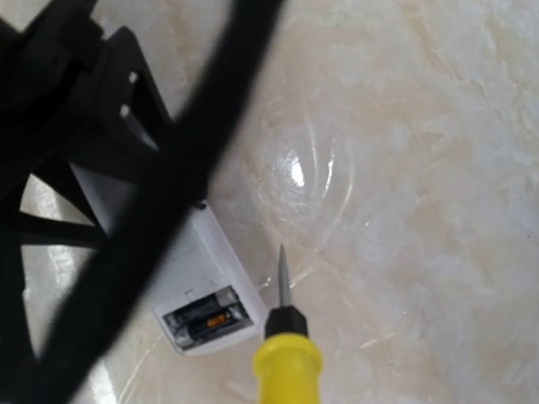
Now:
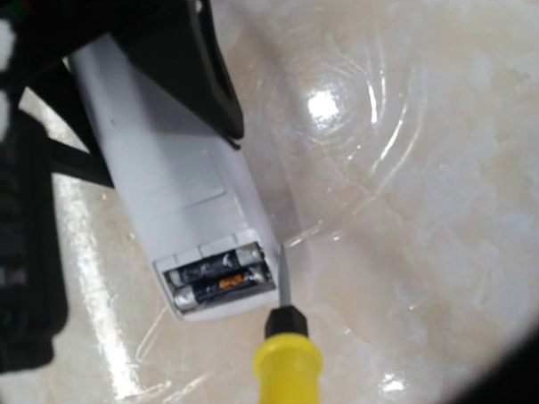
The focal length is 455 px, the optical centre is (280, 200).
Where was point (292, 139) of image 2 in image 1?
[238, 210]
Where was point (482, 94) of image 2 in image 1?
[401, 157]
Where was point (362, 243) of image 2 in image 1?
[305, 294]
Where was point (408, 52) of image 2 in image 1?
[332, 128]
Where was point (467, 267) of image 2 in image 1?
[402, 308]
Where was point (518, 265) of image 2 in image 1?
[449, 302]
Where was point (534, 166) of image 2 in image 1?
[455, 213]
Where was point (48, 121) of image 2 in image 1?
[35, 207]
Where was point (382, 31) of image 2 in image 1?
[309, 112]
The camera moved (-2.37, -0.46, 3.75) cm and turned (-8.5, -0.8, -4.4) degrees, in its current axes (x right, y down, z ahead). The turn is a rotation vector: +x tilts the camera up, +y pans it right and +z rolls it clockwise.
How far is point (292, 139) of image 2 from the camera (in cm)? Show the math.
Match in image 1: (238, 210)
Lens distortion: small
With the camera's turn undone = (238, 210) rotated by (8.5, 0.8, 4.4) degrees = (246, 139)
Shift in x = 246 - 292 = -46 px
Pixels from centre = 246 - 280 = -34 px
Depth = (focal length · move right - pixels from centre · move ahead) / shift = (455 · (-2.37) - (-34) · 3.75) / (-46) = (-1078.35 - (-127.5)) / (-46) = -950.85 / (-46) = 20.7 cm
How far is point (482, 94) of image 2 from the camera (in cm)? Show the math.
Match in image 1: (401, 157)
Lens distortion: too large to triangulate
Estimated depth ≈ 20.8 cm
